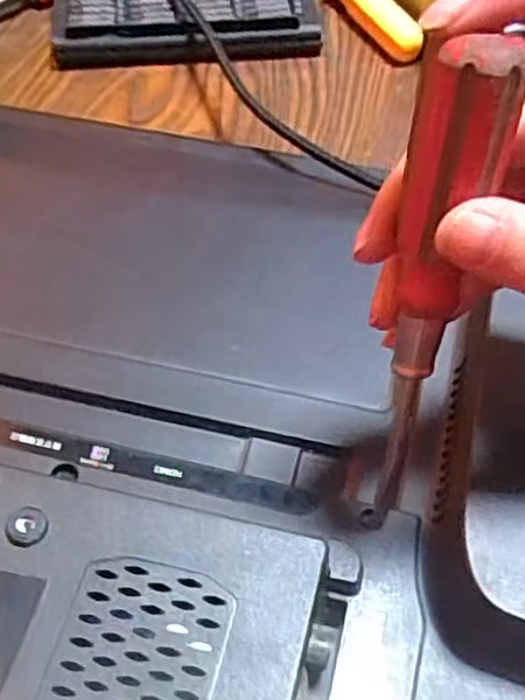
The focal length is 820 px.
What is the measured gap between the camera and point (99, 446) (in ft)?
0.933

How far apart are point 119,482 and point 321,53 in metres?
0.342

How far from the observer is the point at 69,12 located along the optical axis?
20.26 inches

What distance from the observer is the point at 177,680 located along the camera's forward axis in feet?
0.679

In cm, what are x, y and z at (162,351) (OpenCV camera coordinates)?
(-4.0, 0.2, 32.9)

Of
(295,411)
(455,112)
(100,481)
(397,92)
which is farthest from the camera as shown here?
(397,92)

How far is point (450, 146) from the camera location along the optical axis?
0.640ft

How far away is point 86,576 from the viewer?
0.225 metres

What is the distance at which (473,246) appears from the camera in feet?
0.642

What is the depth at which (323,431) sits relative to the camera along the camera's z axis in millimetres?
304

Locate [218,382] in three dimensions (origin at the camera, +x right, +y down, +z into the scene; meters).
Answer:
(-0.017, 0.013, 0.317)

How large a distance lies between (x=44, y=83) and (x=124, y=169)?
119 millimetres

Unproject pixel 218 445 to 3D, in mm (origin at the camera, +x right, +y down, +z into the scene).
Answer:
(-16, 35, 298)

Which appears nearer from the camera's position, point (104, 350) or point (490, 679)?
point (490, 679)

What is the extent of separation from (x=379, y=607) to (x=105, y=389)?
13.2cm

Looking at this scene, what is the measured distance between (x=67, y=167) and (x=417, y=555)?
258mm

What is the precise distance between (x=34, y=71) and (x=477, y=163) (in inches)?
14.85

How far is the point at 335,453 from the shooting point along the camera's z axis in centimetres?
29.9

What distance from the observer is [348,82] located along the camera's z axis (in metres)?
0.500

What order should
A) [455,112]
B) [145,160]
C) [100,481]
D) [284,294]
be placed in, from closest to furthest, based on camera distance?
[455,112]
[100,481]
[284,294]
[145,160]

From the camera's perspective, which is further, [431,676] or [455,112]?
[431,676]

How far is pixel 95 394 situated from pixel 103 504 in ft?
0.254

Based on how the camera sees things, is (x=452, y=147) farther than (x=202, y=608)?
No
